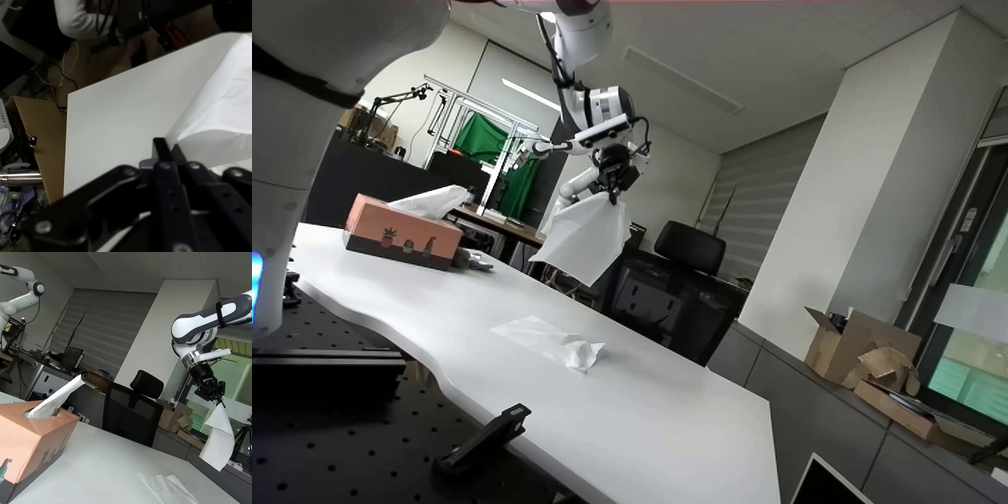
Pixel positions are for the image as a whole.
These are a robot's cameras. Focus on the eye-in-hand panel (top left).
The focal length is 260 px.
How far back from the table at (107,119) is the open cardboard box at (42,140) along the optical axis?
1) 65.4 cm
2) 141.7 cm
3) 307.0 cm
4) 30.2 cm
-> 1)
In terms of distance from the camera, by what margin does the white tissue at (240,105) exceed the spot at (178,186)?
1) 12.7 cm
2) 6.7 cm
3) 23.8 cm
-> 2)
Need the camera-distance difference: the spot at (88,139) minus the spot at (187,73).
1) 102.3 cm
2) 26.5 cm
3) 52.0 cm
4) 13.5 cm
-> 4)
